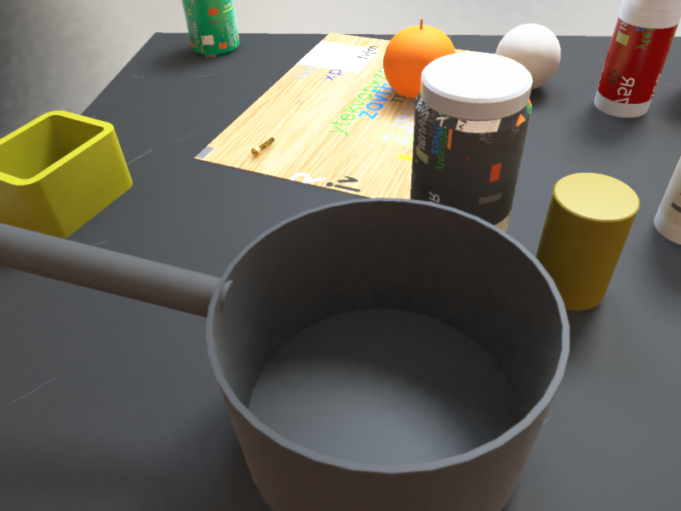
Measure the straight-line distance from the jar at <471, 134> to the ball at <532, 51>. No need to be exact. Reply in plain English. Straight-line distance, the jar at <471, 134> to the ball at <532, 51>: 291 millimetres.
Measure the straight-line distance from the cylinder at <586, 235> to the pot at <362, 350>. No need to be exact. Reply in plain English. Straight-line distance, the cylinder at <586, 235> to the pot at <362, 350>: 155 millimetres.
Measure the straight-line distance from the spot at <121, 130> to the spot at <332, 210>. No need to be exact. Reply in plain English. Straight-line distance, the spot at <121, 130> to the spot at <332, 210>: 360 millimetres.
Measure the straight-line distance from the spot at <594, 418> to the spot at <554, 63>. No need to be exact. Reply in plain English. Straight-line distance, the spot at <594, 418> to the spot at <554, 63>: 394 millimetres.
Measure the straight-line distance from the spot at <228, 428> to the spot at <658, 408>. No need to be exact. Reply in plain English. Straight-line distance, the spot at <228, 428> to the spot at <658, 408>: 252 millimetres.
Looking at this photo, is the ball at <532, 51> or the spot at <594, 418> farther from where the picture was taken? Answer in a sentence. Between the spot at <594, 418> and the ball at <532, 51>, the one that lies farther from the camera is the ball at <532, 51>.
